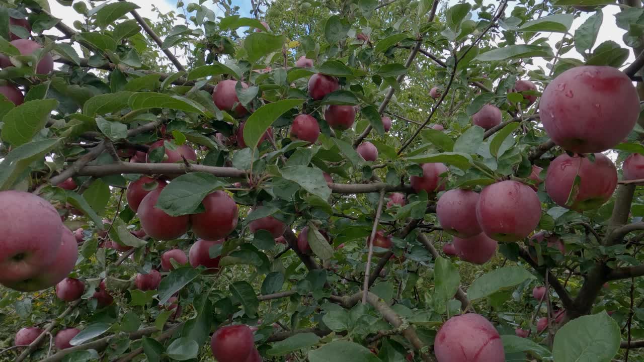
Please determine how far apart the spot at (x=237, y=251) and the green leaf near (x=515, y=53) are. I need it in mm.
About 350 millimetres.
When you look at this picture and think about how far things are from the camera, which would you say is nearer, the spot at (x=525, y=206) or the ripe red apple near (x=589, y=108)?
The ripe red apple near (x=589, y=108).
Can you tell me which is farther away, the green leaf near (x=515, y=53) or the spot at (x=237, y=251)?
The spot at (x=237, y=251).
